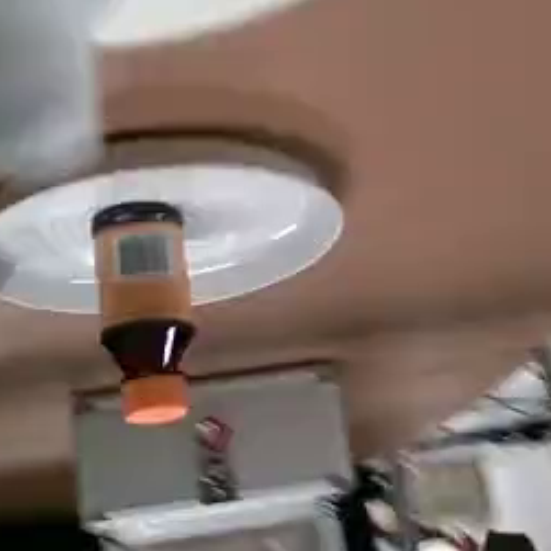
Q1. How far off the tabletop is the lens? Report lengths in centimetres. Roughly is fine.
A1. It's 17 centimetres up.

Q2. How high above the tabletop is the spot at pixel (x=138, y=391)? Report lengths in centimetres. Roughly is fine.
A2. Its height is 9 centimetres.

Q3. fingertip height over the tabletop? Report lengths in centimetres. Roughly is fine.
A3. I'd estimate 17 centimetres.

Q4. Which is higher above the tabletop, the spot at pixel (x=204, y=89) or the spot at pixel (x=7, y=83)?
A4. The spot at pixel (x=7, y=83) is higher.

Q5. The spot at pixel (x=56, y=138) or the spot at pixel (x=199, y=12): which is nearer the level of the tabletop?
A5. It's the spot at pixel (x=199, y=12).

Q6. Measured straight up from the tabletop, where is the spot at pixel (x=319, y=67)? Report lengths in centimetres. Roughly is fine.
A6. Its height is 0 centimetres.

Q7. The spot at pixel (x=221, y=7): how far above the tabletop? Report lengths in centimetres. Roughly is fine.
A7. Its height is 2 centimetres.

